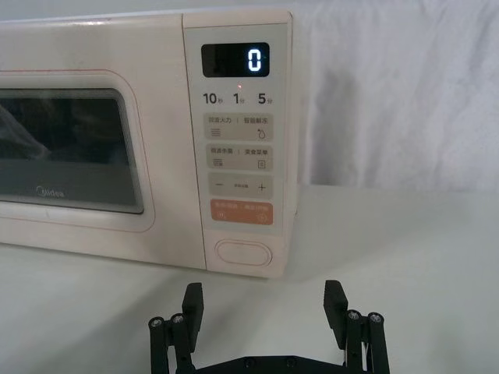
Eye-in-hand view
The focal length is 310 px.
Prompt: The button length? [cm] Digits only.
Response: 5.8

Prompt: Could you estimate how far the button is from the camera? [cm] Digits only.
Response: 30.5

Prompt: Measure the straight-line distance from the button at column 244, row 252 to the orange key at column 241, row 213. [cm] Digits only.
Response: 4.5

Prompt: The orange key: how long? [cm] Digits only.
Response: 5.9

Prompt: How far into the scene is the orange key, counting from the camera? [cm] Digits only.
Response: 28.6

